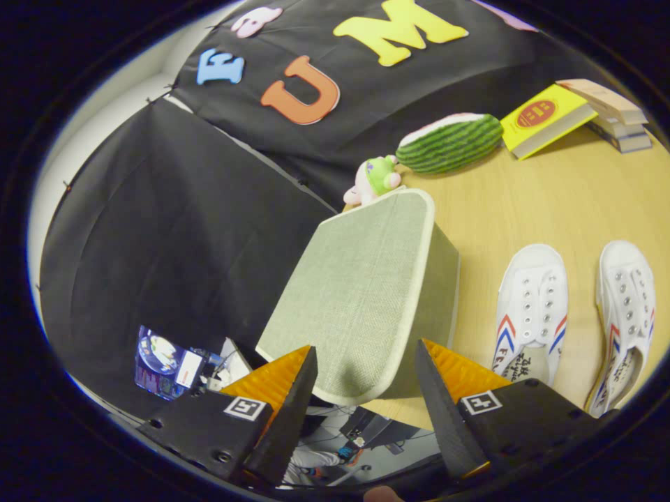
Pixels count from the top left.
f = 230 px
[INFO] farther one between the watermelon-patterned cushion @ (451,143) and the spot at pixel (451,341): watermelon-patterned cushion @ (451,143)
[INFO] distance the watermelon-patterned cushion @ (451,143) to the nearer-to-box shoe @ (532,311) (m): 0.411
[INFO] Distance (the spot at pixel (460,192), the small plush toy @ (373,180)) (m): 0.241
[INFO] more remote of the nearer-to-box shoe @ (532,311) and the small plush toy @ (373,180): small plush toy
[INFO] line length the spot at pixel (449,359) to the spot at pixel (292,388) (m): 0.086
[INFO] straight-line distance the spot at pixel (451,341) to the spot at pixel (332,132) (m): 0.834
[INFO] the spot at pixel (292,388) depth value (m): 0.086
